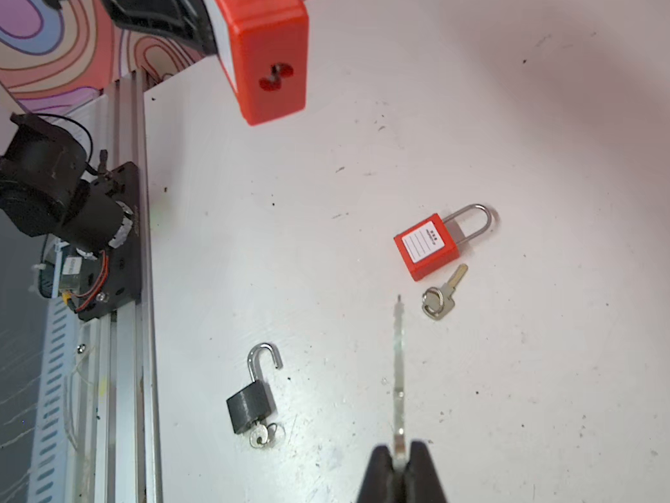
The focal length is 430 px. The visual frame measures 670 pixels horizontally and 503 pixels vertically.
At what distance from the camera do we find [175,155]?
59.5 centimetres

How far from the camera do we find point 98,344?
49.2 cm

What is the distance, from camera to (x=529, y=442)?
0.960ft

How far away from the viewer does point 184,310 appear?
47.1cm

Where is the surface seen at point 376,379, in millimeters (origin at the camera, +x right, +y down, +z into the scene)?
(35, 96, 357)

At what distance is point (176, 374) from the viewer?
440 millimetres

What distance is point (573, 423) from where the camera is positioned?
28.6 centimetres

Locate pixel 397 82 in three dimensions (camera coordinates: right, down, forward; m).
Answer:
(0.075, -0.188, 0.497)

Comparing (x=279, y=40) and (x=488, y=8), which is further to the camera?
(x=488, y=8)

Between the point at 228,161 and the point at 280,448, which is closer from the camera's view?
the point at 280,448

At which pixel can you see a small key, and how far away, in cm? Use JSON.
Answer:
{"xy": [262, 435], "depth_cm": 37.3}

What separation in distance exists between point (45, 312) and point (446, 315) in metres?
0.458

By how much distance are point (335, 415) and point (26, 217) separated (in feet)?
1.147

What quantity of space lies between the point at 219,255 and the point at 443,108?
28.2 centimetres

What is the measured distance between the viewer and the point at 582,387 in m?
0.292

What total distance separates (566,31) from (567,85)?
7.8 cm

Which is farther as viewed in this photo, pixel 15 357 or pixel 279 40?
pixel 15 357

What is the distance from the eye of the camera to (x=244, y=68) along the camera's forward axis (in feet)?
0.390
